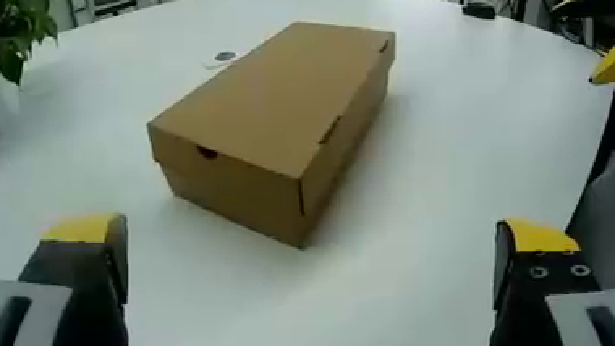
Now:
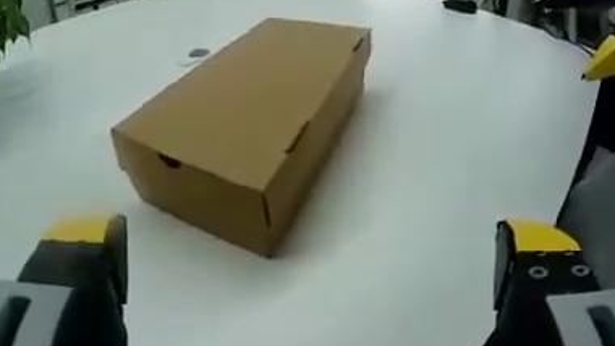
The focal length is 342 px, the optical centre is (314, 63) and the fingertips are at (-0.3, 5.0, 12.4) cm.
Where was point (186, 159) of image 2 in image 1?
[224, 150]
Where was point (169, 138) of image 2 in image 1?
[205, 131]
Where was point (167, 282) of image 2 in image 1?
[197, 272]
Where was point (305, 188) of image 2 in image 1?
[334, 182]
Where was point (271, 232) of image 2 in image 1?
[303, 221]
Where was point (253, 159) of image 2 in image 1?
[288, 150]
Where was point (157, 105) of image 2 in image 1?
[191, 102]
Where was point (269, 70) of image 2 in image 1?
[299, 70]
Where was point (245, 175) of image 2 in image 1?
[280, 164]
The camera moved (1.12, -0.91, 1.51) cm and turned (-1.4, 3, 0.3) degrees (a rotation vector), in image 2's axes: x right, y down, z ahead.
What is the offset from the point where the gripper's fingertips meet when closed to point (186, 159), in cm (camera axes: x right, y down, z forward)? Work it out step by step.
Match in image 1: (224, 150)
Lens distortion: too large to triangulate
Depth by eye ≈ 22.7 cm
Right of the camera ≈ -9.1 cm
Down from the camera ≈ 6.9 cm
Offset = (right, down, depth) − fingertips = (-9.1, 6.9, 22.7) − (-0.3, 5.0, 12.4) = (-8.8, 1.9, 10.3) cm
If I closed now, would that point be between the fingertips? no
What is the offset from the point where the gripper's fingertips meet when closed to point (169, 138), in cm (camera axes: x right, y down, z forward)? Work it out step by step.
Match in image 1: (205, 131)
Lens distortion: too large to triangulate
Depth by eye ≈ 24.8 cm
Right of the camera ≈ -11.4 cm
Down from the camera ≈ 5.9 cm
Offset = (right, down, depth) − fingertips = (-11.4, 5.9, 24.8) − (-0.3, 5.0, 12.4) = (-11.1, 0.9, 12.4) cm
If I closed now, would that point be between the fingertips? no
